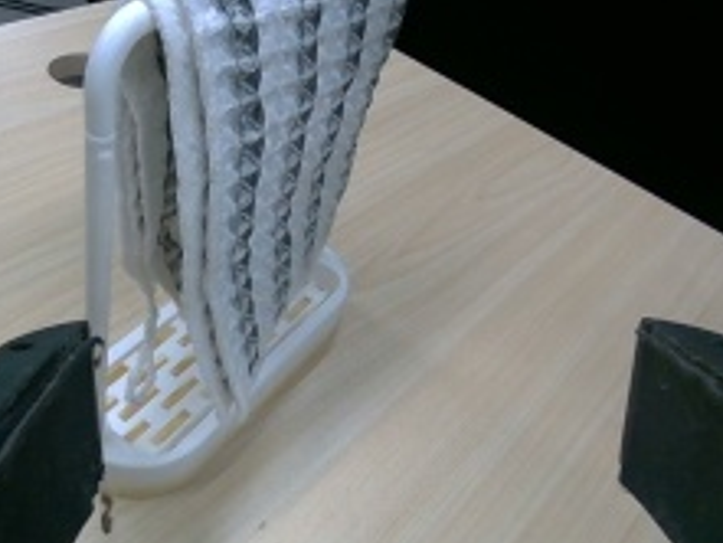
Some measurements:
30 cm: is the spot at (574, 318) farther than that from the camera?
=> Yes.
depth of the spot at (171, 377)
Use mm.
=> 308 mm.
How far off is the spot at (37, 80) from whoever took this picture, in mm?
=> 470 mm.
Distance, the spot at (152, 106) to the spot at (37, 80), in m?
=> 0.34 m.
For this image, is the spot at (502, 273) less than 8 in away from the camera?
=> No.
